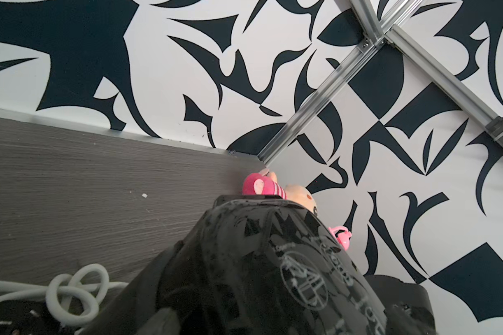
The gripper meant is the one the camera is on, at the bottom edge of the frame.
Lining up the fingers on the black plug at (x=18, y=332) means moving them 0.188 meters left and 0.103 meters down.
Moving straight along its axis, the tool tip reaches the level of the black plug at (x=18, y=332) after 0.068 meters.
